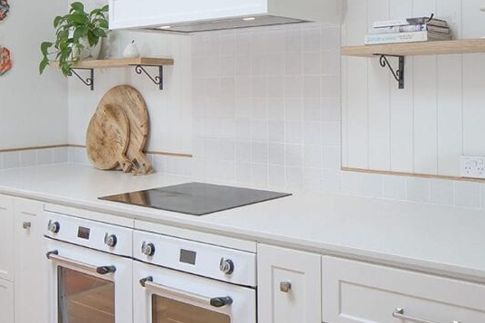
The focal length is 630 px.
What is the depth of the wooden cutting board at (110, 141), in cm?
340.0
